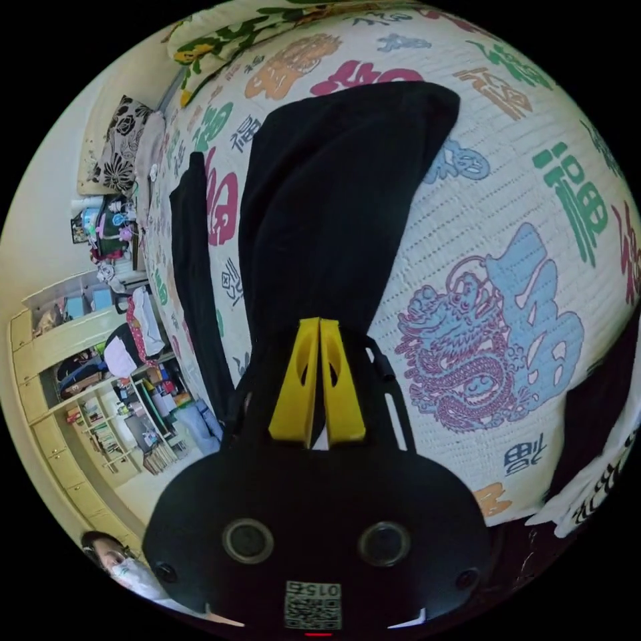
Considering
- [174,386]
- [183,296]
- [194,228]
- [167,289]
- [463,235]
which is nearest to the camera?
[463,235]

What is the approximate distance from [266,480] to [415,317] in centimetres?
12.4

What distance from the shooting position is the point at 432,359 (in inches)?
4.76

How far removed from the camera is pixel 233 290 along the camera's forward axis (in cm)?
22.3

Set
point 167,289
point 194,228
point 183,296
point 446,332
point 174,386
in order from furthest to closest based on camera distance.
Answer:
point 174,386
point 167,289
point 183,296
point 194,228
point 446,332

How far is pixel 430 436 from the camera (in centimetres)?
13.5

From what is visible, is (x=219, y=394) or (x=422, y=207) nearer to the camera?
(x=422, y=207)

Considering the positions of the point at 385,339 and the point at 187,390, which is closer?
the point at 385,339

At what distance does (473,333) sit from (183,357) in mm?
718

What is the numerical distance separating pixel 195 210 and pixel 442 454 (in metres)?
0.437

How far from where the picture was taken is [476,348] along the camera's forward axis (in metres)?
0.102

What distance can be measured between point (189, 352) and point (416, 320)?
0.571 m

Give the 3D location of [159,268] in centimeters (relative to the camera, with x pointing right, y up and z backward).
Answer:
(-54.6, 18.9, -47.4)

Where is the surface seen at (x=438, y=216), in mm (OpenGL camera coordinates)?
(73, 68, -94)

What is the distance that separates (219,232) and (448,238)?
25.5cm

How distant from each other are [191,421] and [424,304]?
2.377 ft

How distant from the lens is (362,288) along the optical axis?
132 millimetres

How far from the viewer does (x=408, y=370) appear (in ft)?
0.436

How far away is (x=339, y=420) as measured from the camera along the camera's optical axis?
6.2 centimetres

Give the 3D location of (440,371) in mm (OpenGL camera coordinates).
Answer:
(87, -35, -120)

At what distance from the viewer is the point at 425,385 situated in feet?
0.420

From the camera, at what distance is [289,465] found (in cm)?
4.5

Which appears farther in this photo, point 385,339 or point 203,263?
point 203,263
